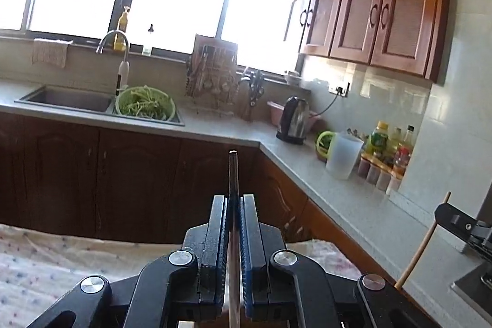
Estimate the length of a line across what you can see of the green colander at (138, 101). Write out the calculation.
Real span ≈ 30.8 cm
Opposite edges: (116, 98), (176, 107)
Span in the image = √((176 - 116)² + (107 - 98)²) = 61 px
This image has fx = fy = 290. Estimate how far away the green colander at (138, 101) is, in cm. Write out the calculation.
Depth = focal length × real span / span in the image = 290 × 30.8 / 61 = 146.4 cm
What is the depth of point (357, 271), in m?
0.57
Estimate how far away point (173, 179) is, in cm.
126.3
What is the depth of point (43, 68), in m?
1.40
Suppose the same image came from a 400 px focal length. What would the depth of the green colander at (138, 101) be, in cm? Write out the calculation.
Depth = focal length × real span / span in the image = 400 × 30.8 / 61 = 202.0 cm
